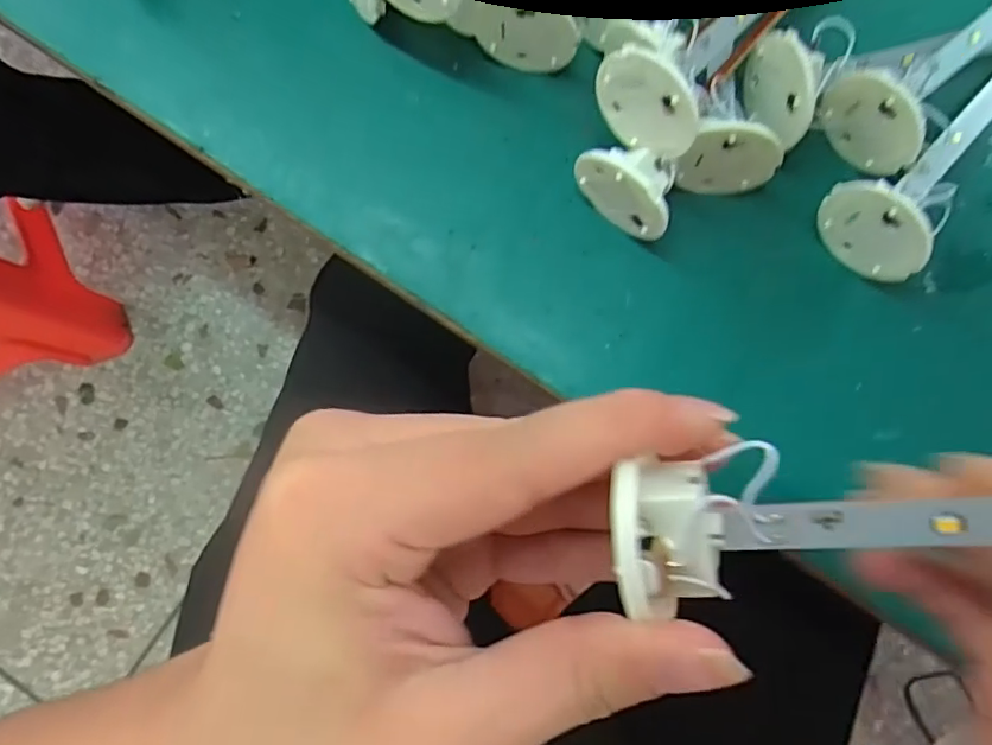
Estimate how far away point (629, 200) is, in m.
0.228
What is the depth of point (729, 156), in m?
0.233
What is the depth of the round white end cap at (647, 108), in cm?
22.0
